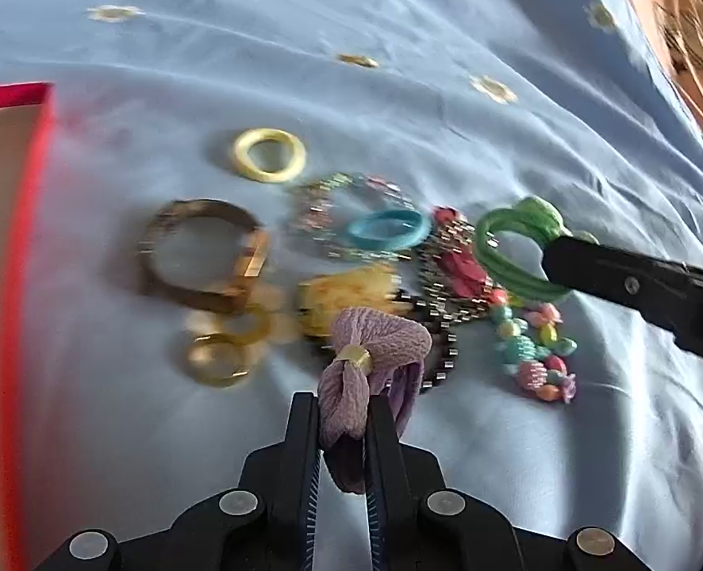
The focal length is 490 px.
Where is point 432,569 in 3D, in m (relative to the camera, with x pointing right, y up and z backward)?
(0.013, -0.045, -0.068)

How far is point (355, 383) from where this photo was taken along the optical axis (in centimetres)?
11.8

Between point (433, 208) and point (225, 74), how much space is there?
0.532ft

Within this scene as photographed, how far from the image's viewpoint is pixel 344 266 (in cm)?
23.1

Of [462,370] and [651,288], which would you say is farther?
[462,370]

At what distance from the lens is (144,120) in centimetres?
25.7

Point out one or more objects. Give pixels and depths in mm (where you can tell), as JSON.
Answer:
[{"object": "brown bangle", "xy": [201, 256]}, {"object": "beaded bracelet", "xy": [535, 355]}, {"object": "brown blanket", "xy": [702, 32], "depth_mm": 788}, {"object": "chain", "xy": [453, 271]}, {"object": "blue ring", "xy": [386, 231]}, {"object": "purple fabric hair tie", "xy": [374, 362]}]

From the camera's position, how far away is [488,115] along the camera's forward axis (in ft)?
1.103

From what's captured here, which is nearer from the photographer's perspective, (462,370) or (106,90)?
(462,370)

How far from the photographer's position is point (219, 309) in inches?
7.79

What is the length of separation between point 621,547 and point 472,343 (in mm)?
156

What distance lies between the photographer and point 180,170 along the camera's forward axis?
0.242 m

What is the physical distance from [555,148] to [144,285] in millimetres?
299

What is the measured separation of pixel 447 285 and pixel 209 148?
14.7 centimetres

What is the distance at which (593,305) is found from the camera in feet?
0.788

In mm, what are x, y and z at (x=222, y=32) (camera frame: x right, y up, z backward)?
(-96, 190, -325)

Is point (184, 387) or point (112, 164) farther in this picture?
point (112, 164)

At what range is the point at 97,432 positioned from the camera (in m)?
0.149
